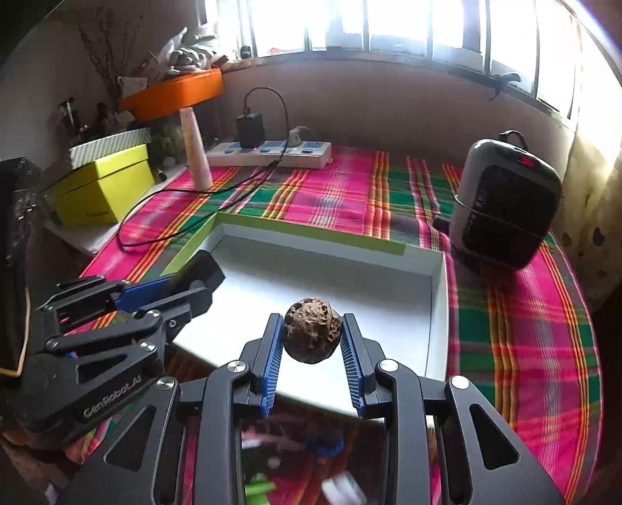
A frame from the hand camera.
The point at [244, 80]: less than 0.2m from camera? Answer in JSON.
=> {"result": false}
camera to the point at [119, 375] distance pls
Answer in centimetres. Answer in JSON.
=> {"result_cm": 6.2}
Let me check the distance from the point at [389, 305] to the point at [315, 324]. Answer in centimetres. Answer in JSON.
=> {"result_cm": 11.7}
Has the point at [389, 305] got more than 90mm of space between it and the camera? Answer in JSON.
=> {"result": true}
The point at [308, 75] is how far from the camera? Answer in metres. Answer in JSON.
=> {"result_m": 0.429}
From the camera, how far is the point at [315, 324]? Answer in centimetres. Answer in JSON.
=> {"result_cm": 10.1}
